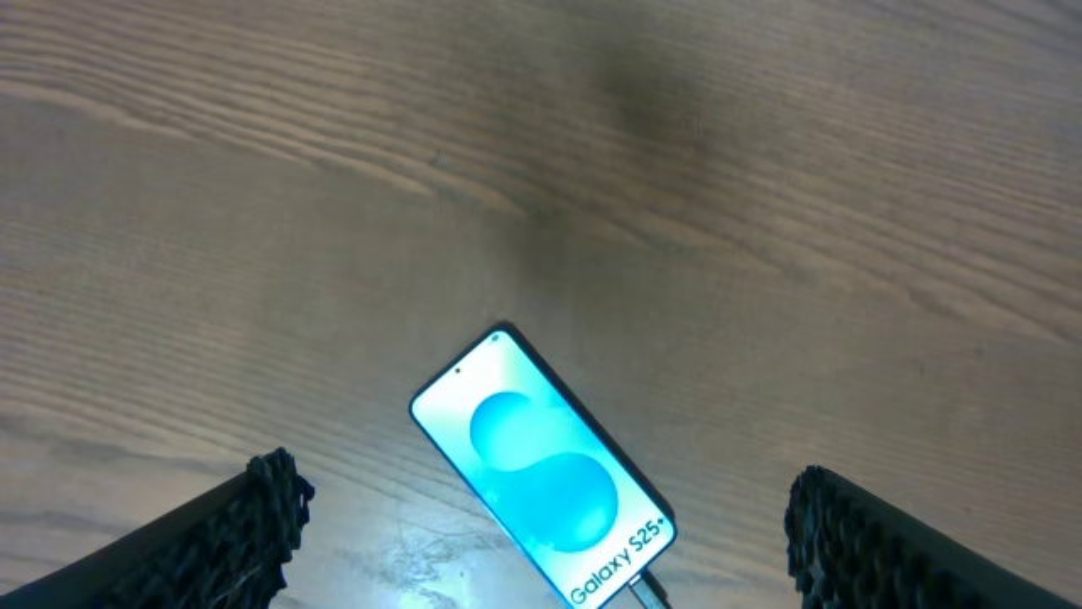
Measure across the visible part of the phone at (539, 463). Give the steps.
Actual size ≈ 15.6 cm
Endpoints: (453, 362), (634, 574)
Apparent size = √((634 - 453)² + (574 - 362)²) = 279 px
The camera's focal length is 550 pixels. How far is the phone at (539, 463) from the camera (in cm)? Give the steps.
Distance = focal length × actual size / apparent size = 550 × 15.6 / 279 = 30.8 cm
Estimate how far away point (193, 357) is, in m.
0.32
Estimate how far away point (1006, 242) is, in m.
0.34
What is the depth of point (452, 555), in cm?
31.1
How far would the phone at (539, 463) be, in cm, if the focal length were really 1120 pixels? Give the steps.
Distance = focal length × actual size / apparent size = 1120 × 15.6 / 279 = 62.6 cm
